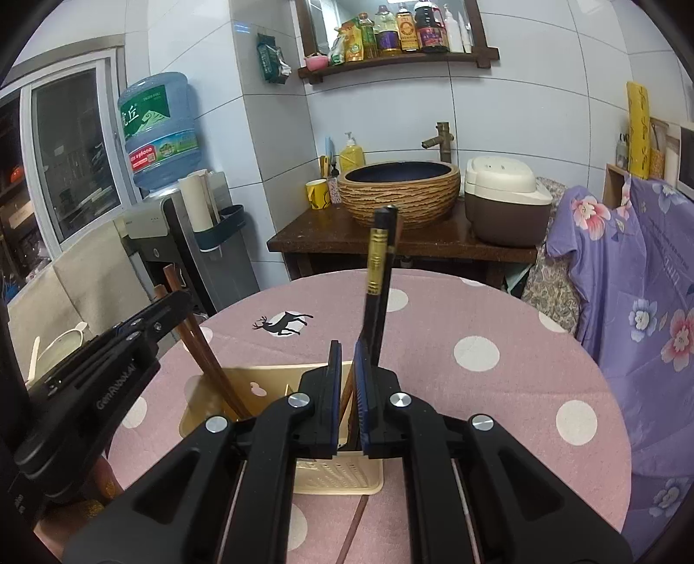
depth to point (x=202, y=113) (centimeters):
68.6
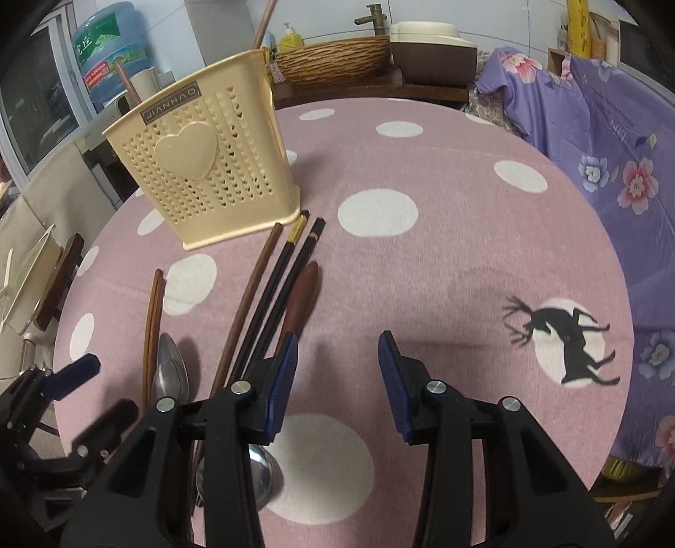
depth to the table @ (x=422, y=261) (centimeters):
18.2
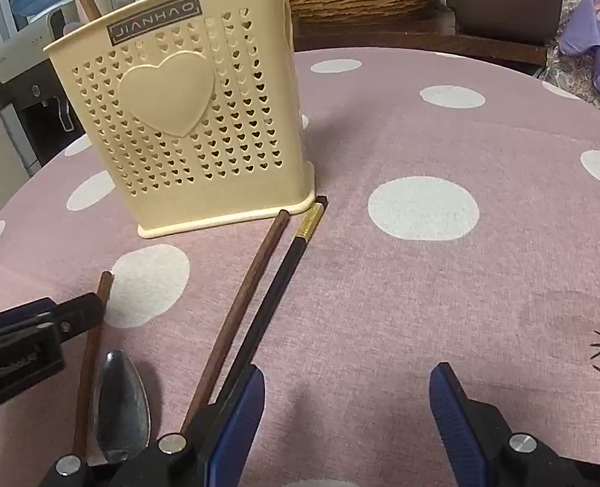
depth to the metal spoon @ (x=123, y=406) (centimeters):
14.5
